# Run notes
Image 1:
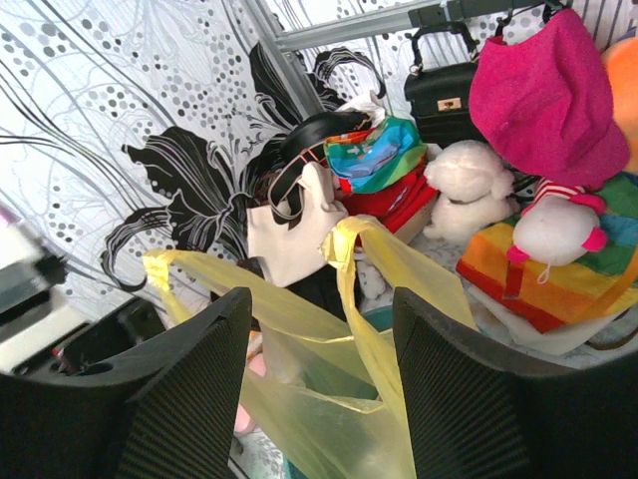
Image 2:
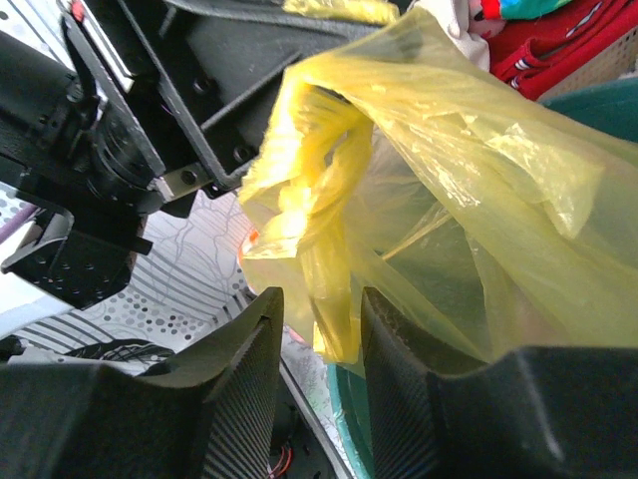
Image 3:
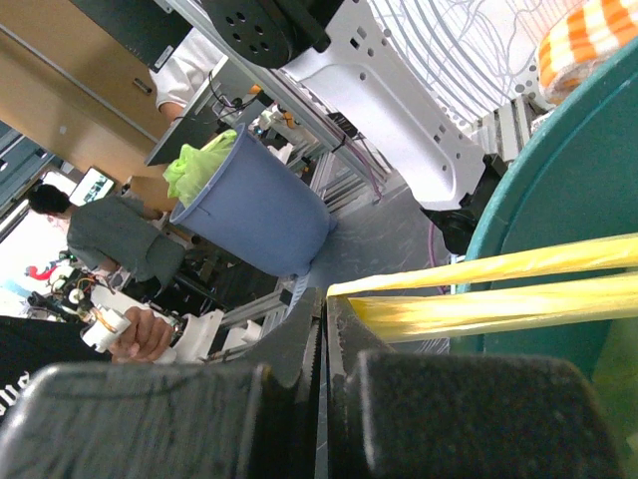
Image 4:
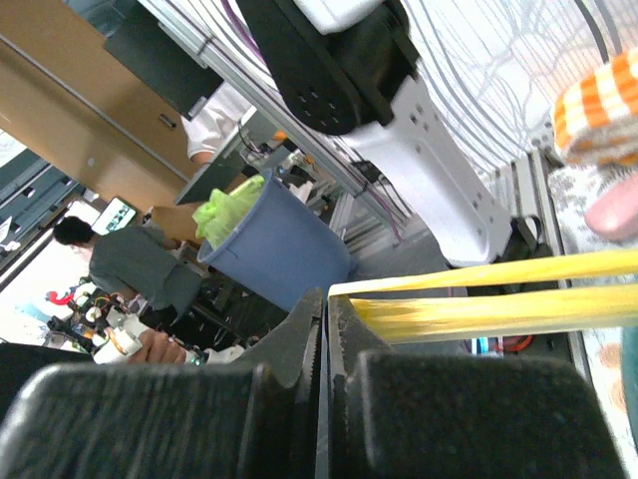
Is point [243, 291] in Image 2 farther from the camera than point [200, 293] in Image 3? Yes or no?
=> No.
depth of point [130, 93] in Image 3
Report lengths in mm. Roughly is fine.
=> 3069 millimeters.
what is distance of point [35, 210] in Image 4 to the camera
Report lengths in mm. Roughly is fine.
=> 4662 millimeters.
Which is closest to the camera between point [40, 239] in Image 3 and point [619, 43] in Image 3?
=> Point [619, 43] in Image 3.
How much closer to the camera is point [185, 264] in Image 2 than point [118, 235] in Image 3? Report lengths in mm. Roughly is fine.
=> 1991 millimeters.
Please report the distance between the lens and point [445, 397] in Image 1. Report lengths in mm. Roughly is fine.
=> 83 millimeters.
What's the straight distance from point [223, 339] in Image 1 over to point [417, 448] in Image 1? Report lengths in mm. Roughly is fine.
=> 62 millimeters.
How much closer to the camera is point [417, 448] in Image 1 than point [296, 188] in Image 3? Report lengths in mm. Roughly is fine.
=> 698 millimeters.
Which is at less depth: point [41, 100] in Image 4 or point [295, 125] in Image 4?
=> Point [295, 125] in Image 4.
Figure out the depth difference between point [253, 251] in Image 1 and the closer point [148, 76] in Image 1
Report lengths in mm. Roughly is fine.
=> 183 millimeters.
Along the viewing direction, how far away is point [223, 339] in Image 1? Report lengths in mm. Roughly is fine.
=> 109 millimeters.
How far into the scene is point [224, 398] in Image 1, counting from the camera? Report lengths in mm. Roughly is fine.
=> 108 millimeters.
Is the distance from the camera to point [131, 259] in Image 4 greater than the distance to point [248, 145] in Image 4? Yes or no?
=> Yes.
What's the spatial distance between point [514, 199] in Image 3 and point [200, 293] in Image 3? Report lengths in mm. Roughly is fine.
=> 3507 millimeters.
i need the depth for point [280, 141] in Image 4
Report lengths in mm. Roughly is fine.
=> 922 millimeters.
